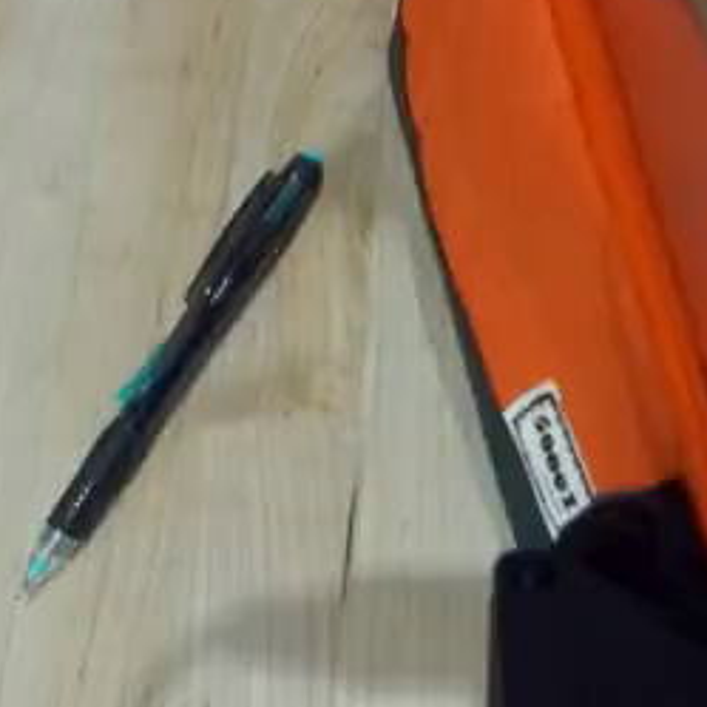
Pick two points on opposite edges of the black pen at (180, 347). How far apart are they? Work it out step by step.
Real size ~ 14.7 cm
Endpoints: (23, 582), (312, 153)
Apparent size = sqrt((312 - 23)**2 + (582 - 153)**2) = 517 px
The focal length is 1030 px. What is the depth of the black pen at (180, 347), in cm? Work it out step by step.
Depth = focal length * real size / apparent size = 1030 * 14.7 / 517 = 29.3 cm
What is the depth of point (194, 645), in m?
0.276
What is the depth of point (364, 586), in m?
0.276
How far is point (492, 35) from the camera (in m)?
0.209
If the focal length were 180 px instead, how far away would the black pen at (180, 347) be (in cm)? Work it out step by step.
Depth = focal length * real size / apparent size = 180 * 14.7 / 517 = 5.1 cm
